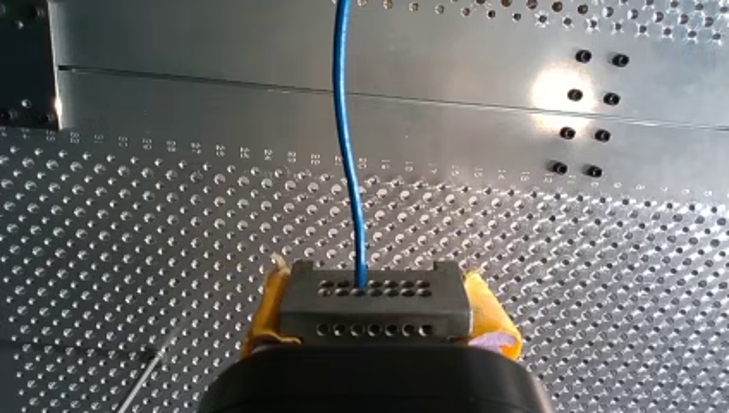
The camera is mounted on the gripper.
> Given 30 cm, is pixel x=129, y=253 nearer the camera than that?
no
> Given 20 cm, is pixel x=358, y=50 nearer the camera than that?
no
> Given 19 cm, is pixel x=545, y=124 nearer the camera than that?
no
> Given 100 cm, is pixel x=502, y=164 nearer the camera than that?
yes
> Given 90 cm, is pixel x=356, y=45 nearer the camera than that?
yes
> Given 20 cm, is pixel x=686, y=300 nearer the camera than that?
no
